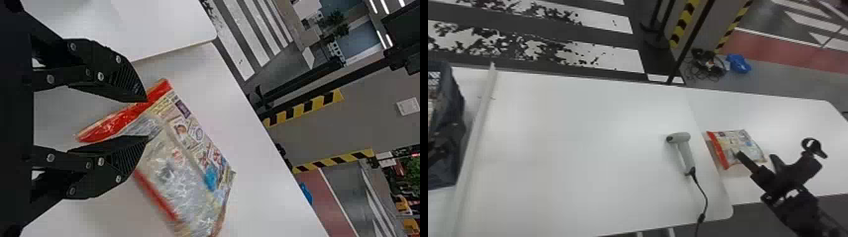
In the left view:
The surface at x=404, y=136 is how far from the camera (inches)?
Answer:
70.6 inches.
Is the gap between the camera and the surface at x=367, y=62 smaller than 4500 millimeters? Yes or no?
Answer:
Yes.
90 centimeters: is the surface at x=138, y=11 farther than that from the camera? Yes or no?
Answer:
No.
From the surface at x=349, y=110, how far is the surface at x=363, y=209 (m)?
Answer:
3.707 meters.
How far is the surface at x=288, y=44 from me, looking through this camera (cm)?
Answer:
504.0 centimeters.
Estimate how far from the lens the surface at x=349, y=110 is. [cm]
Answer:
191.6 centimeters.
